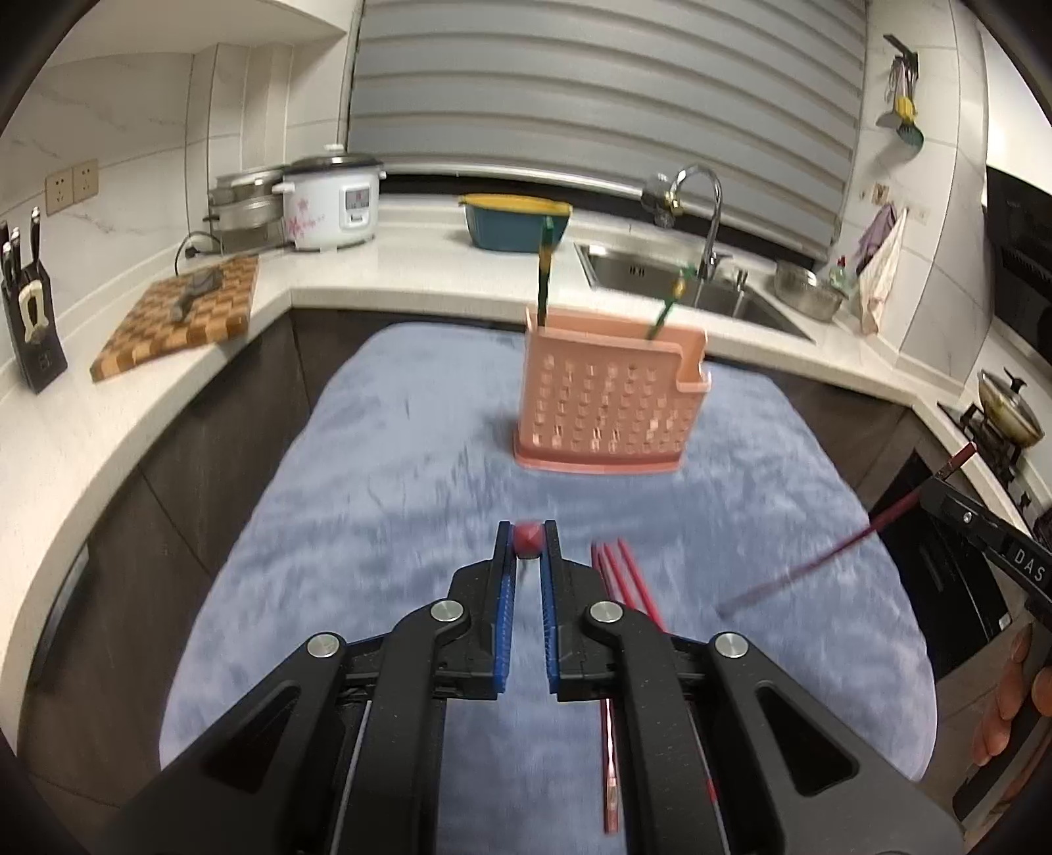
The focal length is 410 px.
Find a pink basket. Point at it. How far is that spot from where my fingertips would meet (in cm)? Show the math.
Where the fingertips would meet: pixel (526, 532), depth ~ 13.1 cm
Pink basket: pixel (609, 395), depth ~ 35.9 cm
Forward = object depth - fingertip depth = 35.9 - 13.1 = 22.8 cm
Right of the fingertips ~ 7.4 cm
Down from the fingertips ~ -6.3 cm
Total distance = sqrt(forward**2 + right**2 + down**2) = sqrt(22.8**2 + 7.4**2 + (-6.3)**2) = 24.8 cm
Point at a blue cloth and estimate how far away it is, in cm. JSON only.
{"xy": [408, 461], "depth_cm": 38.8}
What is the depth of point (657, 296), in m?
1.110
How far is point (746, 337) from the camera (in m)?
0.685
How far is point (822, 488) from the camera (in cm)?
41.6
